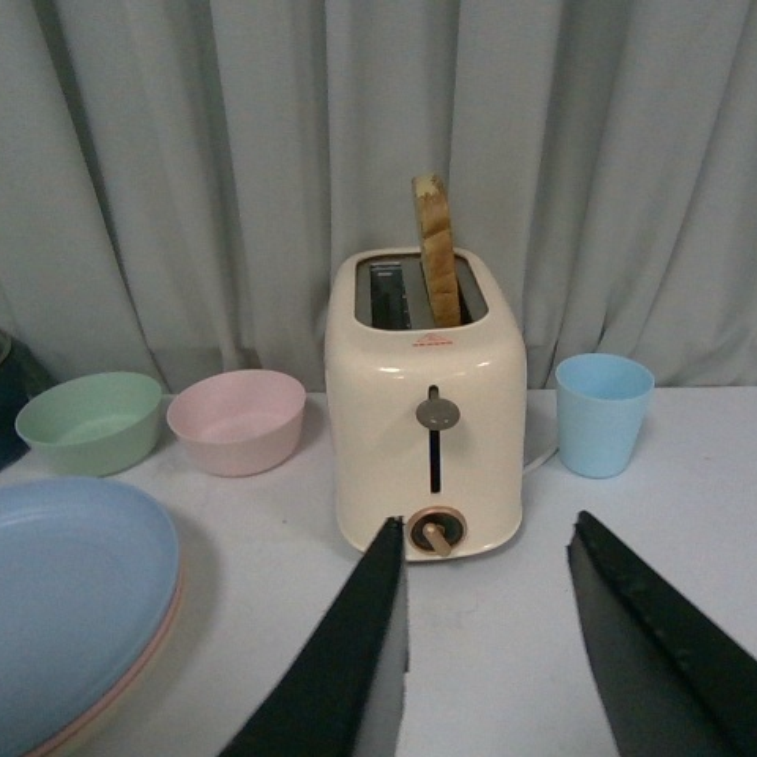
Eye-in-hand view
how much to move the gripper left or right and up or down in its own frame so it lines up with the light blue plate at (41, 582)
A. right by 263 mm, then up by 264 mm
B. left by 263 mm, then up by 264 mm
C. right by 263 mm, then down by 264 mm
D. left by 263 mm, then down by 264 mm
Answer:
D
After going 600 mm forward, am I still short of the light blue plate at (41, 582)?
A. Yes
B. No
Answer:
B
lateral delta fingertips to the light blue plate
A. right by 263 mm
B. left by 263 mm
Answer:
B
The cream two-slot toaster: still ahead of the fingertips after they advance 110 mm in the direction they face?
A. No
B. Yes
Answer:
B
